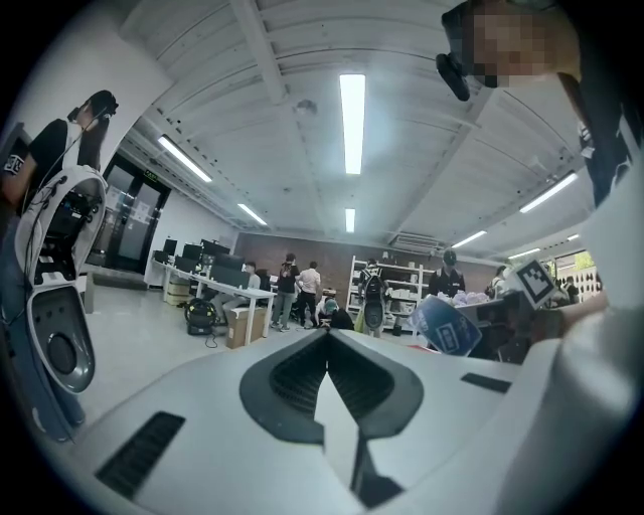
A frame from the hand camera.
Prompt: does the point at (429, 137) sit closer to the lens than the point at (387, 330) does
Response: yes

Prompt: How far is the point at (429, 137) to the point at (412, 339)? (Unit: feet)
Response: 13.5

Prompt: Guess how far the point at (412, 339) is from the lens. (Unit: feet)
Response: 10.6

Prompt: In this picture, how far from the camera is the point at (392, 334)? (Unit: feet)
Response: 11.7

Prompt: Taking depth into account, what's the distance between the point at (386, 136) and the point at (408, 251)? (Unit: feet)
Response: 12.7

Prompt: Tell me how far into the scene the point at (386, 136) sits, measured from the camera. (Unit: feet)
Response: 5.0

Prompt: Which is further off, the point at (408, 251) or the point at (187, 216)?
Response: point at (408, 251)

Prompt: How far is it from the point at (387, 330) over to the point at (187, 216)? (Unit: feet)
Response: 21.3

